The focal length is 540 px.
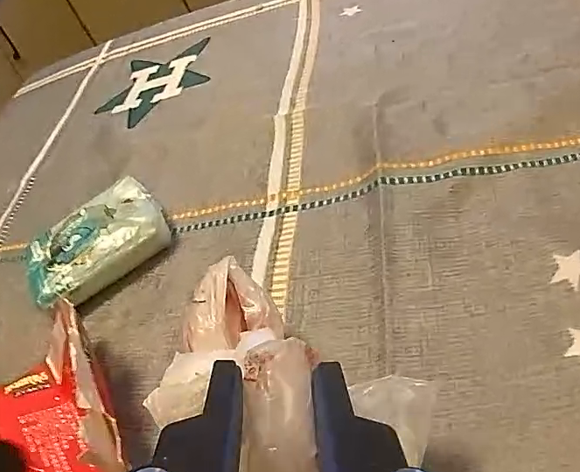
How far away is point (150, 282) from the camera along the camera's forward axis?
0.25m

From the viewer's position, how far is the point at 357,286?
20.8 centimetres

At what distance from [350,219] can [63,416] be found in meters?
0.14

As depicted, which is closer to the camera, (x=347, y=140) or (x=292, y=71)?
(x=347, y=140)

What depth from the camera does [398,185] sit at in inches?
9.31

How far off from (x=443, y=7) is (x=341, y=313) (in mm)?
240

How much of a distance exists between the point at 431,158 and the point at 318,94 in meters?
0.10

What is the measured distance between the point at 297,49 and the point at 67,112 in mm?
208

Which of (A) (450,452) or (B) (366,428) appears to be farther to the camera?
(A) (450,452)

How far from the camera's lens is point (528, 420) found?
150 millimetres

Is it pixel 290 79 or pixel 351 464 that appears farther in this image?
pixel 290 79

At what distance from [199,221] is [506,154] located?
152 millimetres

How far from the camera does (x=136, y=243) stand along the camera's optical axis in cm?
24.7

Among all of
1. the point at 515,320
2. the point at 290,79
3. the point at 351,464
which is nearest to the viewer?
the point at 351,464

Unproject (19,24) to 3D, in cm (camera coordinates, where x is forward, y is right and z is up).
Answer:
(125.9, -73.9, 58.6)

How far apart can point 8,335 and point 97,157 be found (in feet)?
0.47

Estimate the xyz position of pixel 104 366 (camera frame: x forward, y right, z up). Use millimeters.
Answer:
(224, -82, -58)

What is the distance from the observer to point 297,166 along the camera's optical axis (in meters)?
0.27

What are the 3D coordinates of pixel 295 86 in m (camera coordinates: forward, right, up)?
(0.322, 0.004, 0.092)

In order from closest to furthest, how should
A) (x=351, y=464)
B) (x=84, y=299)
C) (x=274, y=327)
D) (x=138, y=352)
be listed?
(x=351, y=464), (x=274, y=327), (x=138, y=352), (x=84, y=299)

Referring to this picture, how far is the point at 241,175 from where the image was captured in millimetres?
280

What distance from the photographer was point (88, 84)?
0.45m

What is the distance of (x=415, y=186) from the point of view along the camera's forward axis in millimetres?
232
